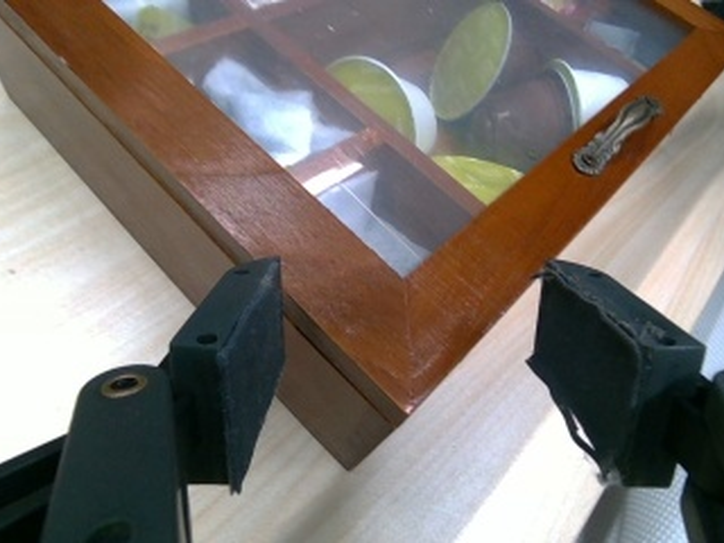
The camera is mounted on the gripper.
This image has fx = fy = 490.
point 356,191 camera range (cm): 13.8
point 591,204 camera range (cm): 14.4
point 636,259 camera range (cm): 22.3
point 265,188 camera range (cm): 12.1
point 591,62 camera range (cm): 20.4
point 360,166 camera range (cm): 14.4
